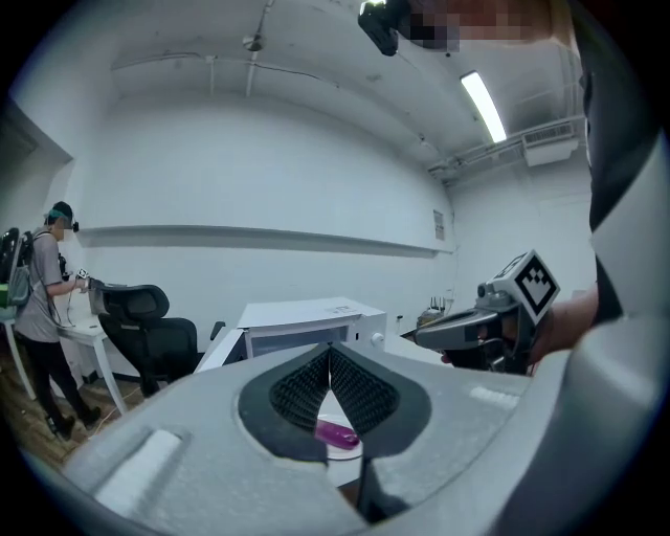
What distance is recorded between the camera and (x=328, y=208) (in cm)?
161.2

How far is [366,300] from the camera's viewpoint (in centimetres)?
196.8

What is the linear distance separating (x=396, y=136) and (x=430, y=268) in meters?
2.363

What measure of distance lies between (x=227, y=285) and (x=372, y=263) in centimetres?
164.3

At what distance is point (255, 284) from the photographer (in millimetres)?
1371

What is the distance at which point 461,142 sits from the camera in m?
1.994

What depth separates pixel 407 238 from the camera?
7.336ft

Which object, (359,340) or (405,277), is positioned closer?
(359,340)

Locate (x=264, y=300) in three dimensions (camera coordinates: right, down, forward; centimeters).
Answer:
(-65.6, 35.8, 140.5)

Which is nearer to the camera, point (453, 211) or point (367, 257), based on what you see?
point (367, 257)

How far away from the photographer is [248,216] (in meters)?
1.256

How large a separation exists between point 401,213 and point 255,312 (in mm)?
2311

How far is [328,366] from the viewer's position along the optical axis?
9.7cm

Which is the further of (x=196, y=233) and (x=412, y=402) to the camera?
(x=196, y=233)

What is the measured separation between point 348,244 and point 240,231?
1.151 m

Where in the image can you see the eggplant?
[337,433]

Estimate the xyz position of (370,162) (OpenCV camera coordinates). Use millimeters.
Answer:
(497, -1378, 1927)

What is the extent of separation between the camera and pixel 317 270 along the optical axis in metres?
1.661
